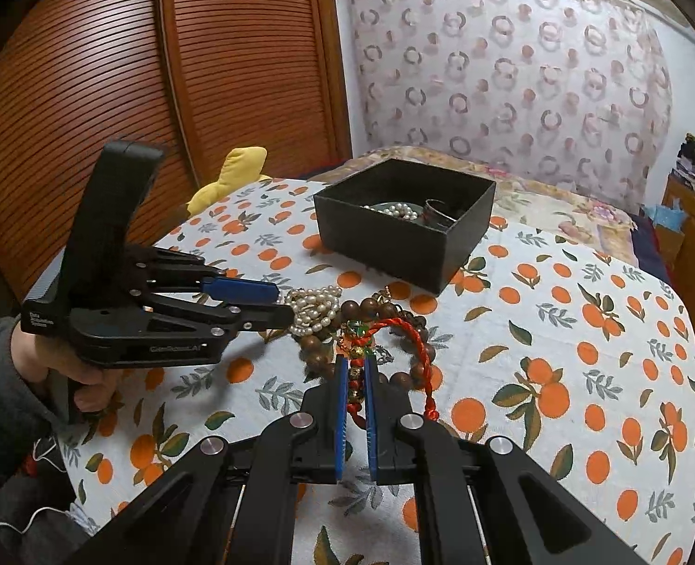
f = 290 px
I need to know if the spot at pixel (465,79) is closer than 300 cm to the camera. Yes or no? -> Yes.
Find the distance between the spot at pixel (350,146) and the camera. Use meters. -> 2.221 m.
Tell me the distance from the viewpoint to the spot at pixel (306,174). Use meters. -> 1.177 m.
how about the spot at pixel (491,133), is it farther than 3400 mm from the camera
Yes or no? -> No.
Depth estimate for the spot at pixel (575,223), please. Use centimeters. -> 79.4 cm.
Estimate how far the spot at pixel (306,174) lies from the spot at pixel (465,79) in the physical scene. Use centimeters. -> 134.6 cm.
